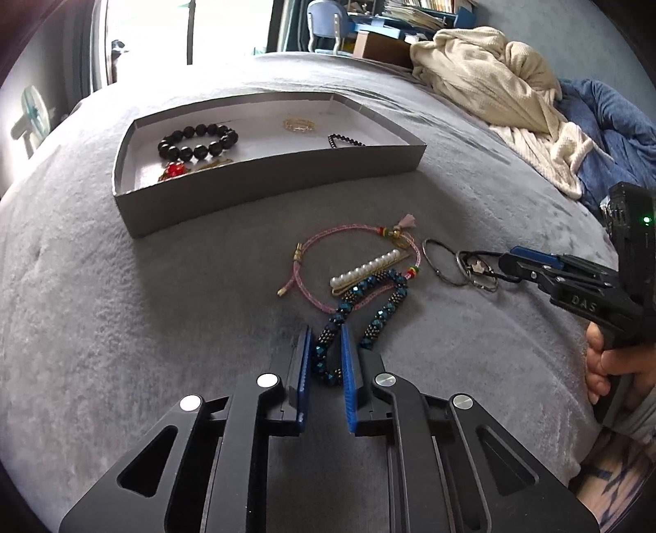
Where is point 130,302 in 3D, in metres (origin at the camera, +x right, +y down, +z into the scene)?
(-0.109, 0.017, 0.108)

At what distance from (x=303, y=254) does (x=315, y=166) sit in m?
0.076

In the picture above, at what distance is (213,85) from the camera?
405mm

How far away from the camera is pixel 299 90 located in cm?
41.6

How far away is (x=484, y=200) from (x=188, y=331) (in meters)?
0.320

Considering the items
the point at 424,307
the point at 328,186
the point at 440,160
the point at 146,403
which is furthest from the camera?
the point at 440,160

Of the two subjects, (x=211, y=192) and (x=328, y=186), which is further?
(x=328, y=186)

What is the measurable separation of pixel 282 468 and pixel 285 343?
58 millimetres

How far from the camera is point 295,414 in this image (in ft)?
0.211

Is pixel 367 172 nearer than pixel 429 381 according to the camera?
No

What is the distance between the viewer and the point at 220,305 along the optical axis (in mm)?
120

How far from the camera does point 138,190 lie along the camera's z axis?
0.368ft

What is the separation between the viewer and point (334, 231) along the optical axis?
0.170m

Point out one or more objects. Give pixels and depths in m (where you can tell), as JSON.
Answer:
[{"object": "grey tray", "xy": [267, 185], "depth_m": 0.171}, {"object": "pink cord bracelet", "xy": [328, 238]}, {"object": "blue beaded bracelet", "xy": [369, 320]}, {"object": "cream blanket", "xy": [492, 90], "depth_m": 0.608}, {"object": "pearl clip", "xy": [365, 271], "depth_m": 0.148}, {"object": "black bead bracelet", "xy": [197, 142]}]

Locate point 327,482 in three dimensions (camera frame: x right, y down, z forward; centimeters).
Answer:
(0.0, 8.2, 7.2)

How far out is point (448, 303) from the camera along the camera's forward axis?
5.89 inches

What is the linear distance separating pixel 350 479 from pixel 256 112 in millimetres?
376

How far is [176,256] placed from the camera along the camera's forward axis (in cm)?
13.3
